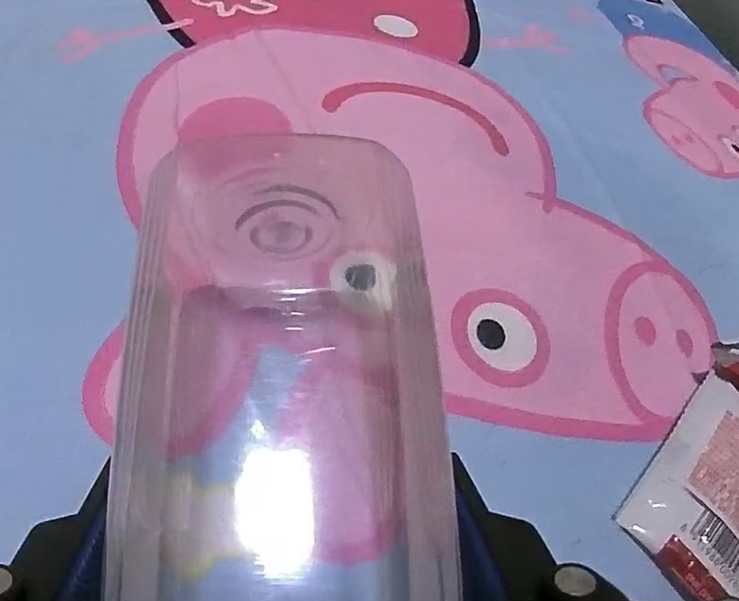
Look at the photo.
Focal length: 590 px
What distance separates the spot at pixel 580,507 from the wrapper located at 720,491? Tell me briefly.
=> Around 57 millimetres, point to point.
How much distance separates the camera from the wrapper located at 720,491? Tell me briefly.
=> Looks like 161 millimetres.
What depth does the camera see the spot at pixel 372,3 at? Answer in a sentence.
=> The camera is 295 millimetres from the spot at pixel 372,3.
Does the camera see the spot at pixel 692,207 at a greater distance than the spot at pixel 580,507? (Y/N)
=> Y
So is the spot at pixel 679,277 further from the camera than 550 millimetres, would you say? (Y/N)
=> N
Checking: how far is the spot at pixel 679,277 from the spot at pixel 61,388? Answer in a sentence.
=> They're about 230 millimetres apart.
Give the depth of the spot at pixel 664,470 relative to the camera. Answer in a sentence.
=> It's 166 millimetres away.
